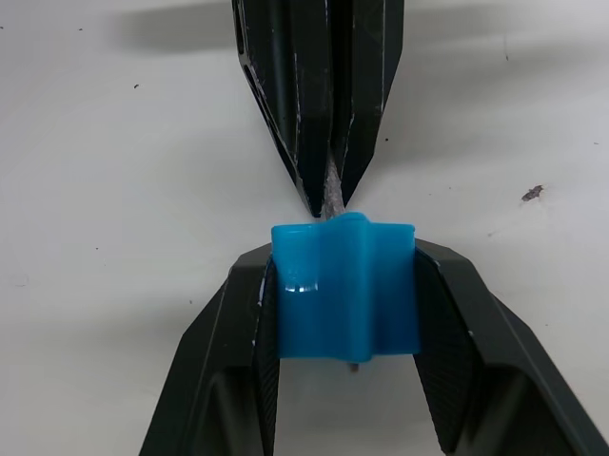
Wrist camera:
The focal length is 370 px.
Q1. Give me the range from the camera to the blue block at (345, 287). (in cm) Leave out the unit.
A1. 7.5

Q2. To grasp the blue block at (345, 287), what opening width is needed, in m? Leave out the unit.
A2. 0.029

